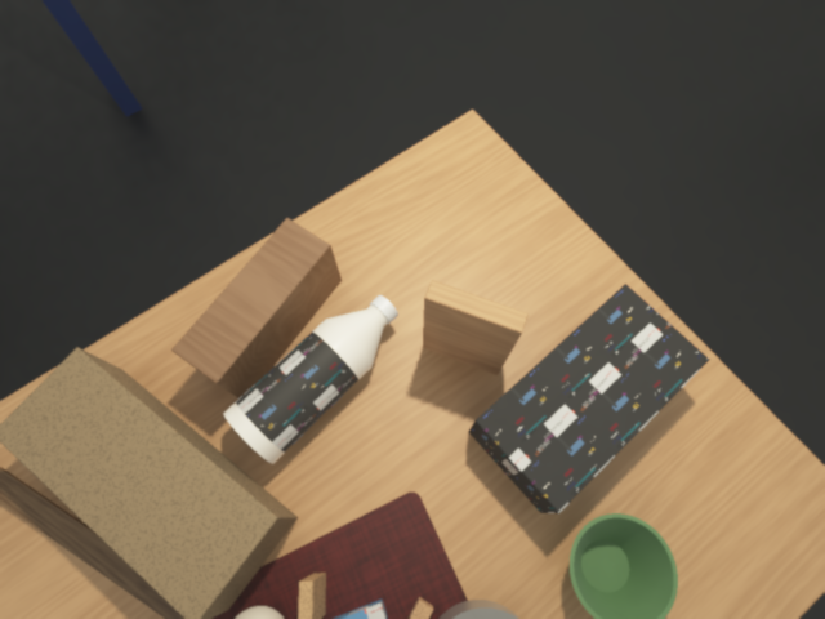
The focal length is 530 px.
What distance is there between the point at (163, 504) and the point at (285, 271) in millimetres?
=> 232
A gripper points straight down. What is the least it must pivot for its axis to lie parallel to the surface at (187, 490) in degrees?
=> 90
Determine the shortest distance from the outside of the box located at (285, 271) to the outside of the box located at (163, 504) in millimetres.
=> 51
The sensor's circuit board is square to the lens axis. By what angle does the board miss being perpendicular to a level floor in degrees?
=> 69
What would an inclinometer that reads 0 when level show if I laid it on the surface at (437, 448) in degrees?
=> 0
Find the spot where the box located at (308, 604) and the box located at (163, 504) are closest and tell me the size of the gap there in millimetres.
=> 44
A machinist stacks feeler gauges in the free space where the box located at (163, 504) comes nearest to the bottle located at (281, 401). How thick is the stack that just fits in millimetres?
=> 26
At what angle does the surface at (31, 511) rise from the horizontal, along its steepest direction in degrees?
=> 0
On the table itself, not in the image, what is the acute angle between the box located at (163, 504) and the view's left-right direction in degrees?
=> 36
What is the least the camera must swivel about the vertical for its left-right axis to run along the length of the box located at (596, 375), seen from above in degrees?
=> 41
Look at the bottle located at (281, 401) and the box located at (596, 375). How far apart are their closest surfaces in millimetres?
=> 117
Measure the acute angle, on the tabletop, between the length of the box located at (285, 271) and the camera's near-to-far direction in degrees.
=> 35
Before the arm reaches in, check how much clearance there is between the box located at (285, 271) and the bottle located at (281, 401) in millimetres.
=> 8
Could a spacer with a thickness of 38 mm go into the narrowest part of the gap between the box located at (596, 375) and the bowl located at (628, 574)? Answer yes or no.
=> no
